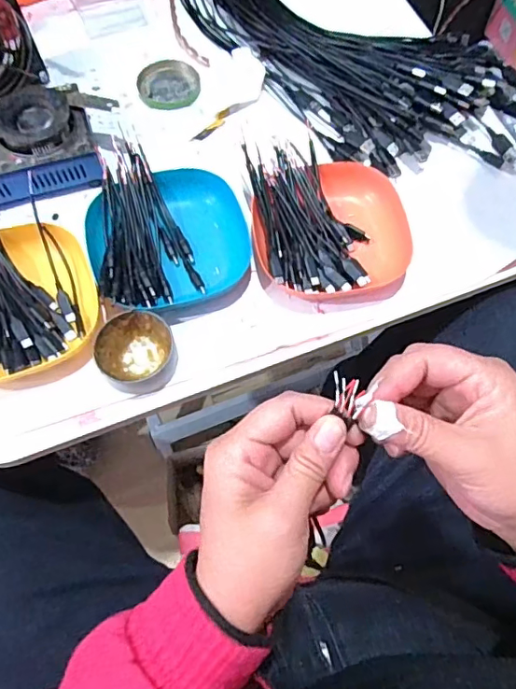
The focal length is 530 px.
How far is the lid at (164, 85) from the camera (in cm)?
58.1
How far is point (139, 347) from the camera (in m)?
0.427
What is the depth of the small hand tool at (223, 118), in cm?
56.3
